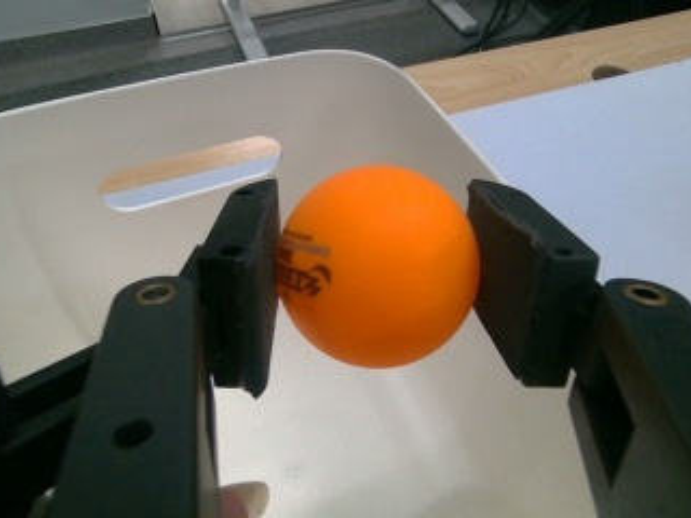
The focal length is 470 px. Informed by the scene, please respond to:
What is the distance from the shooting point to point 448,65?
0.490 m

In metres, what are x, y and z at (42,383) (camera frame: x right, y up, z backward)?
(-0.046, -0.019, -0.070)

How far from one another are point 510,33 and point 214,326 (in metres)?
2.031

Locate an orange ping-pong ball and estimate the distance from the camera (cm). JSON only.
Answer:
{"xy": [378, 264], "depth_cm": 9.2}

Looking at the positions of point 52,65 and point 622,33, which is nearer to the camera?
point 622,33

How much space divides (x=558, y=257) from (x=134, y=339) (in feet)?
0.221

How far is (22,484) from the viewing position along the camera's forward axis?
63 millimetres

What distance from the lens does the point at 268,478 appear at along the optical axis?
0.779ft

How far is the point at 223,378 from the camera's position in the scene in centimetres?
8.8

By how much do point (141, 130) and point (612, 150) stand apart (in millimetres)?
374

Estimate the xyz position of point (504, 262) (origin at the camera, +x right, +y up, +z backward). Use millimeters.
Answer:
(32, -1, -93)

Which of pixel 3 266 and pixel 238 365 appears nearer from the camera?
pixel 238 365

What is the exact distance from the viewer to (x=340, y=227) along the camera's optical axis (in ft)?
0.312

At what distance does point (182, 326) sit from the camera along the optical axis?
0.222 feet

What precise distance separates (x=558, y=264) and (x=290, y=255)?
0.052m

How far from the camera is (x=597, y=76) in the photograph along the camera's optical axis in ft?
1.632

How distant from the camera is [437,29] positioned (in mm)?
1802

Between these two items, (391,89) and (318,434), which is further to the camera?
(318,434)
